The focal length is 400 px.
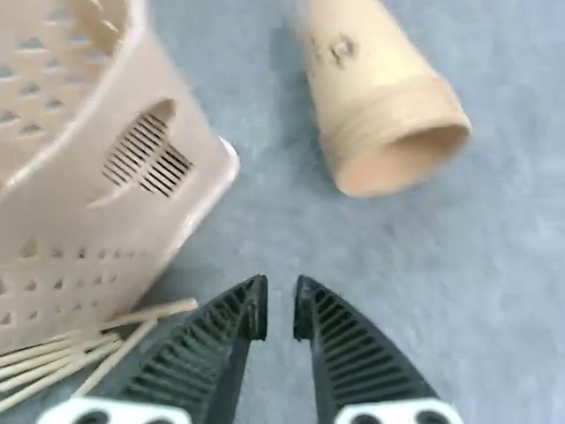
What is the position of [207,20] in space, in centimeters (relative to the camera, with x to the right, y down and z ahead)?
(-6.2, -14.0, 29.1)

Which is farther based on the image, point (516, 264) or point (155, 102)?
point (516, 264)

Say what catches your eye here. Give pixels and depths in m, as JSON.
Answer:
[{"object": "basket", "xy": [97, 158], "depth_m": 0.140}]

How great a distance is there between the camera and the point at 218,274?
25.3 centimetres

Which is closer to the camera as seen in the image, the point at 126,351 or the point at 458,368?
the point at 458,368

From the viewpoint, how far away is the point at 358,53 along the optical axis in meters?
0.199

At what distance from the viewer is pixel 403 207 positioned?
0.800 feet

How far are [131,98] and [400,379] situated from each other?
12.0 centimetres

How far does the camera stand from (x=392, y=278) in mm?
238

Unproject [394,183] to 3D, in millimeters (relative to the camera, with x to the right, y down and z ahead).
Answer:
(60, -17, 236)

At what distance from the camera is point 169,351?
3.65 inches

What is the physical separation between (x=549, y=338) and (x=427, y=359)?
6.7cm

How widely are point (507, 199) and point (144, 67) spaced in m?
0.208

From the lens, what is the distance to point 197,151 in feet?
0.687

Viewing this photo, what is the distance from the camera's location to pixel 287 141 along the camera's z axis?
10.37 inches

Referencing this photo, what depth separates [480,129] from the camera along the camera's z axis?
0.246 m

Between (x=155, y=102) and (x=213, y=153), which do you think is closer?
(x=155, y=102)

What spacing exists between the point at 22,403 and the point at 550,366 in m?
0.323
